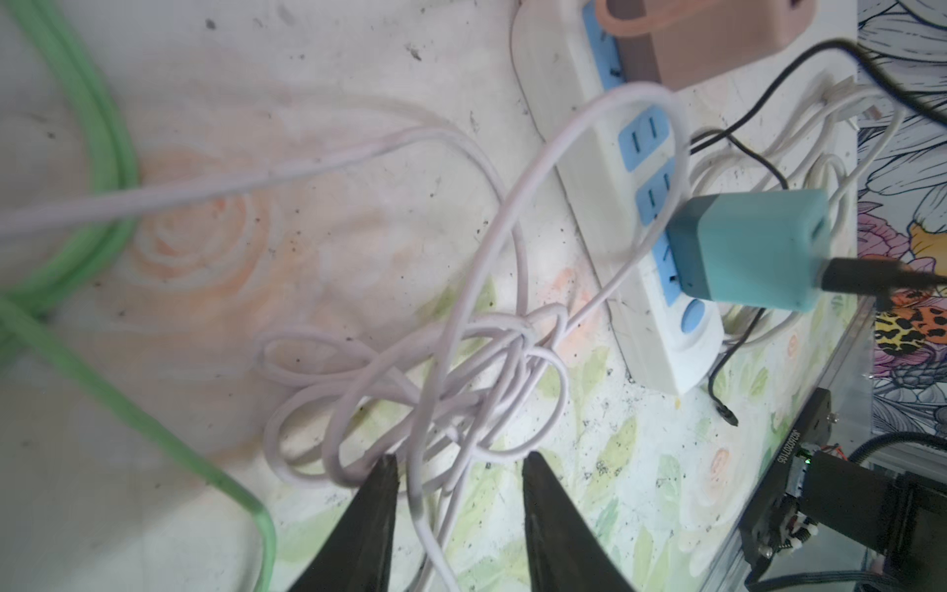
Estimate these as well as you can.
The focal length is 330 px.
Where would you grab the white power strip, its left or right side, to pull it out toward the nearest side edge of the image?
right

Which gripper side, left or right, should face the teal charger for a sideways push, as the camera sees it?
right

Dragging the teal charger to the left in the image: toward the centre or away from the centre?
toward the centre

